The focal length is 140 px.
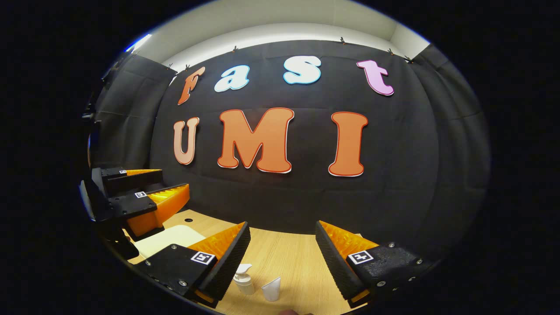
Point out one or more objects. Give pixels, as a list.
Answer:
- white pump bottle [243, 280]
- suitcase [168, 239]
- small white tube [271, 288]

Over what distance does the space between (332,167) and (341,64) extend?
23.28 inches

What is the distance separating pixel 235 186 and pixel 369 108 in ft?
2.414

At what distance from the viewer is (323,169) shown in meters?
0.547

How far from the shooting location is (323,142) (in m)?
0.540

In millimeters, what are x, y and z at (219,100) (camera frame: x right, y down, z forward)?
(-338, -373, 638)

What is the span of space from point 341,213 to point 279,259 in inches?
13.92

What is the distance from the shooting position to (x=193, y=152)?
0.665 metres

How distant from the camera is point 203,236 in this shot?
501 millimetres

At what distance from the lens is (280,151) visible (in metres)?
0.568

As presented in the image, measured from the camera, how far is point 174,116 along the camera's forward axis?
731 millimetres

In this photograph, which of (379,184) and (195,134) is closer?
(379,184)

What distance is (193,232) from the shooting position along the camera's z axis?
1.685 feet

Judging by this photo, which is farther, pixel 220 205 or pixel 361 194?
pixel 220 205

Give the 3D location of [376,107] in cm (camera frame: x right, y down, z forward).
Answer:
(42.2, -27.1, 48.1)

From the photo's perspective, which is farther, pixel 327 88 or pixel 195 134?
pixel 195 134

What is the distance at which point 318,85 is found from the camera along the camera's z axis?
0.532 meters

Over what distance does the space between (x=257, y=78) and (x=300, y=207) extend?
29.31 inches
